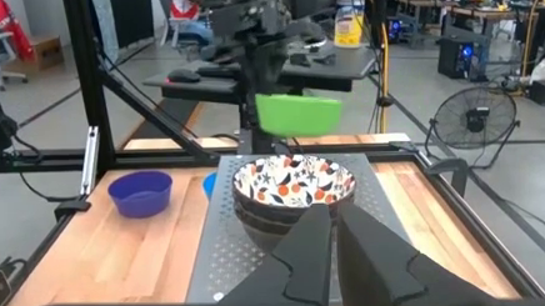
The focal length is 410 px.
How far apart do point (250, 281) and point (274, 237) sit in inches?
11.96

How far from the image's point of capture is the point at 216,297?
36.9 cm

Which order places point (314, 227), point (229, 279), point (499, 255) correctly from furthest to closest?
1. point (499, 255)
2. point (229, 279)
3. point (314, 227)

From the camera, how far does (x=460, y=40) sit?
478.1 centimetres

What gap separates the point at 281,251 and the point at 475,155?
3295 millimetres

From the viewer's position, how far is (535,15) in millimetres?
4157

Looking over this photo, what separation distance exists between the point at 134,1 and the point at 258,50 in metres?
6.257

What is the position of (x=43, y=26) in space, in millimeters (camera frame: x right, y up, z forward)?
(-3070, 1697, 5568)

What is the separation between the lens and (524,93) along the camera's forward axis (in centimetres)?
422.0

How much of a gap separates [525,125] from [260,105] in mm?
3792

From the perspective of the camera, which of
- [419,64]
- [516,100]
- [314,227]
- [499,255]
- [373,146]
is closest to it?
[314,227]

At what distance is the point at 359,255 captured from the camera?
7.8 centimetres

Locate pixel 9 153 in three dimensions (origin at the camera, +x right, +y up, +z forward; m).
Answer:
(-0.597, 0.000, 0.950)

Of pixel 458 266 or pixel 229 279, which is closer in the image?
pixel 229 279

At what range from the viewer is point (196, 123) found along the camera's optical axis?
11.612 ft

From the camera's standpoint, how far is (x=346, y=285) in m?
0.088

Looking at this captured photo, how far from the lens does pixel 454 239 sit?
0.686 m

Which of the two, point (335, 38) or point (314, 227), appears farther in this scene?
point (335, 38)

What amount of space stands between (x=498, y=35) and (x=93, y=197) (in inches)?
209.13

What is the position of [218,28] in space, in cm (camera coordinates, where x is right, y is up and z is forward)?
(-7.0, 16.2, 52.9)

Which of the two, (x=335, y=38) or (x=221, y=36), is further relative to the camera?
(x=335, y=38)

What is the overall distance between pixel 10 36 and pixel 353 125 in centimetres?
417.5

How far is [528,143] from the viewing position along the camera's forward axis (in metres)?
3.191
